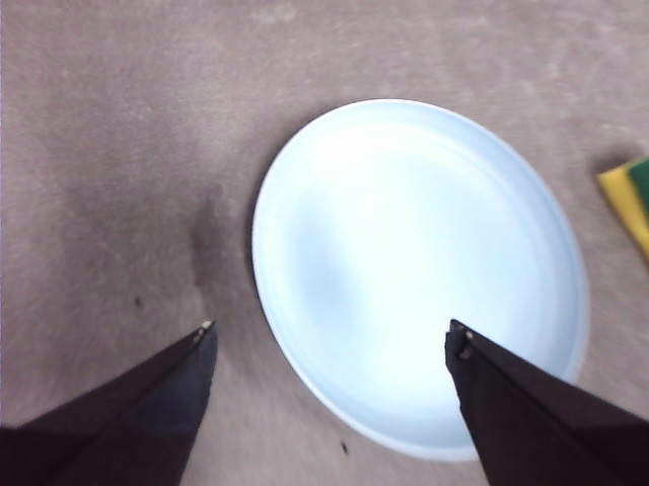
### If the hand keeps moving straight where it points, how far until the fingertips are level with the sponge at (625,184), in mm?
about 223mm

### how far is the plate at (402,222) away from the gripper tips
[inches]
about 6.6in

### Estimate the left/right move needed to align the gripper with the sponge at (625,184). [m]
0.217m to the right

